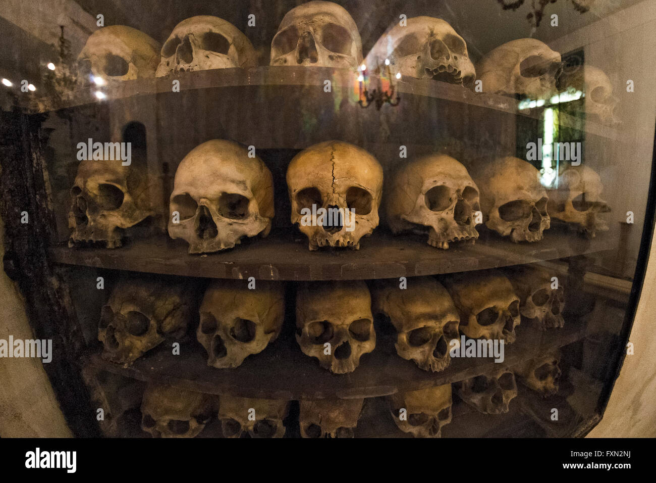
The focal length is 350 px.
* **width of the human skull near <220, 197> in scene:** 166 mm
* **the human skull near <220, 197> camera distance:** 540 mm
